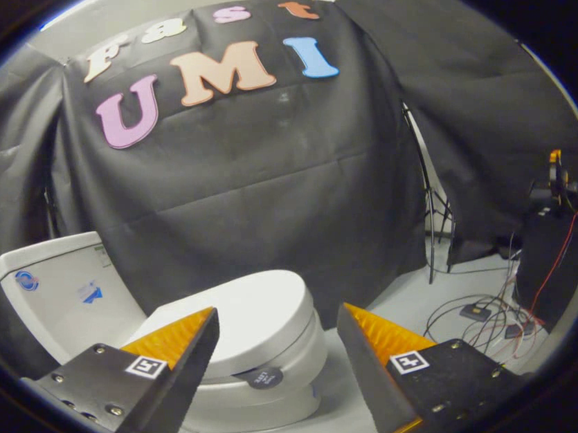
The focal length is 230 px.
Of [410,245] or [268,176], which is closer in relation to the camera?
[268,176]

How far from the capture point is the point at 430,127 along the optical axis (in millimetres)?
821

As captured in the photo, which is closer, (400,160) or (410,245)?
(400,160)

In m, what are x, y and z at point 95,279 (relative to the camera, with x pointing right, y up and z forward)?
(-0.476, -0.174, 0.384)

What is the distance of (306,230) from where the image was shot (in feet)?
2.514

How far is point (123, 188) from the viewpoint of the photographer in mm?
680

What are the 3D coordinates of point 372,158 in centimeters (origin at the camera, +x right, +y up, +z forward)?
(31.1, 24.8, 78.4)

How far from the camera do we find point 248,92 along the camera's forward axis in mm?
715

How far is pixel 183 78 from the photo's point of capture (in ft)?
2.117

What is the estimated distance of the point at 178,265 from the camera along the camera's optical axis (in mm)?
733

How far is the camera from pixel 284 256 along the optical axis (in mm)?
768

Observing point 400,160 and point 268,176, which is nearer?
point 268,176

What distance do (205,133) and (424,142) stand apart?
0.941 m

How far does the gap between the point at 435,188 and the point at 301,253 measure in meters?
0.802

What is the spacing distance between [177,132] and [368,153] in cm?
70.2

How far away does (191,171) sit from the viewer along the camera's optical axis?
2.351 ft

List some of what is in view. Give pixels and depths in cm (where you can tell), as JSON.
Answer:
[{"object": "toilet lid", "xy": [253, 311]}, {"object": "draped black cloth wall", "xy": [261, 194], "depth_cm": 75.0}, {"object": "round blue sticker", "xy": [28, 281]}, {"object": "dark round tag", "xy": [261, 377]}, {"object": "white cistern", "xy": [62, 291]}, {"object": "square fiducial marker", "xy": [146, 367], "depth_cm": 5.6}]

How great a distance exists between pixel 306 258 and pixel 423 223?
634 mm
